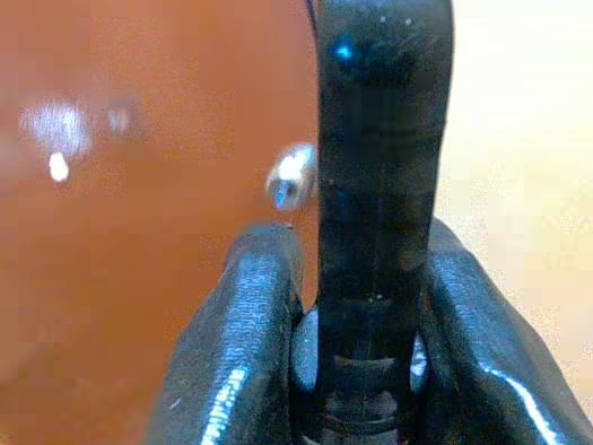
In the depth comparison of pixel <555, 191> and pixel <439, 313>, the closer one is pixel <439, 313>.
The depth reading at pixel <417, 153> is 5.6 centimetres.
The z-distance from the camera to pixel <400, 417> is 6.8 centimetres.
